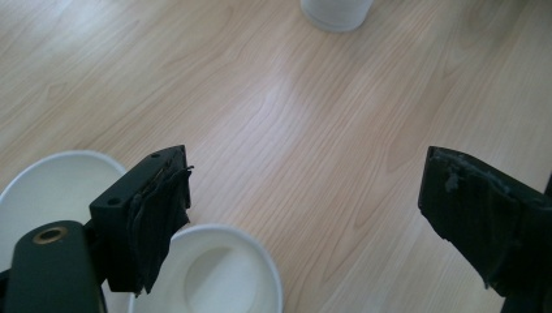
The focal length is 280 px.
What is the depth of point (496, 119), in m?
0.277
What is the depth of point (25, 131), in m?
0.234
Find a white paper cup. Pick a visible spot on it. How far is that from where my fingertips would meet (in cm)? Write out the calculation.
Where the fingertips would meet: pixel (300, 175), depth ≈ 11.4 cm
White paper cup: pixel (337, 16), depth ≈ 27.7 cm
Ahead = object depth − fingertip depth = 27.7 − 11.4 = 16.3 cm
Right of the fingertips ≈ 5.1 cm
Down from the fingertips ≈ -14.5 cm
Total distance = √(ahead² + right² + down²) = √(16.3² + 5.1² + (-14.5)²) = 22.4 cm
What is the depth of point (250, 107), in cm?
25.9
